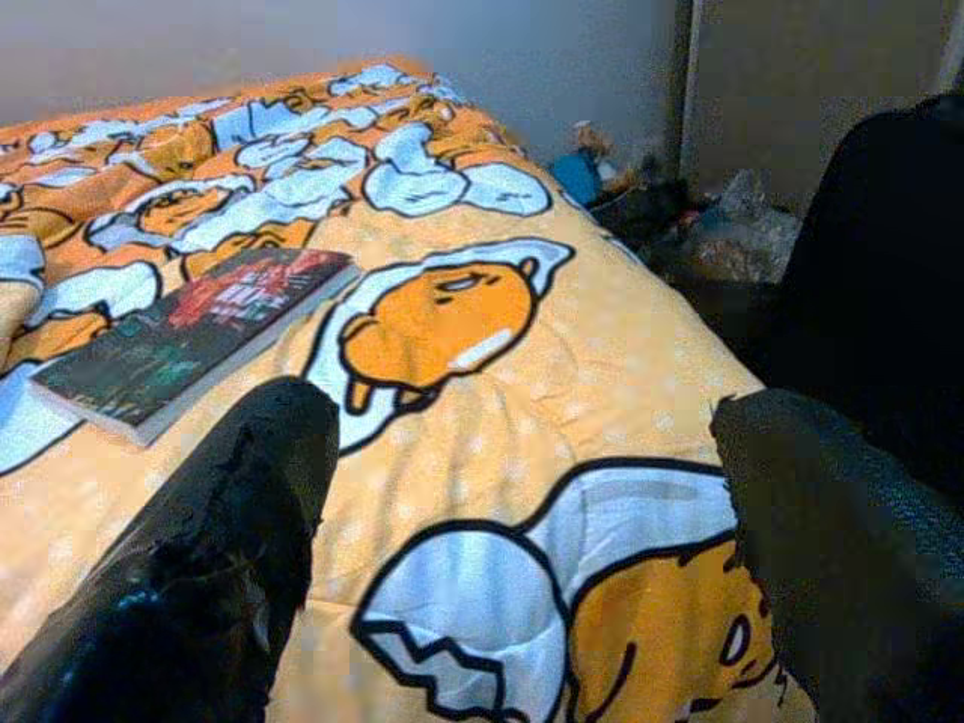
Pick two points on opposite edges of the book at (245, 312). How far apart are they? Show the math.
Actual span ≈ 20.0 cm
Opposite edges: (78, 417), (340, 253)
Apparent span = √((340 − 78)² + (417 − 253)²) = 309 px
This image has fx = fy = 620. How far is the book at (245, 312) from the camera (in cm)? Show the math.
Distance from the camera = focal length × actual span / apparent span = 620 × 20.0 / 309 = 40.1 cm
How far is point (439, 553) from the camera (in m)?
0.288
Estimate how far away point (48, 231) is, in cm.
64.1
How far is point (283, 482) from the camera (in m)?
0.077
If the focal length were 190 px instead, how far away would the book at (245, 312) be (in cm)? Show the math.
Distance from the camera = focal length × actual span / apparent span = 190 × 20.0 / 309 = 12.3 cm
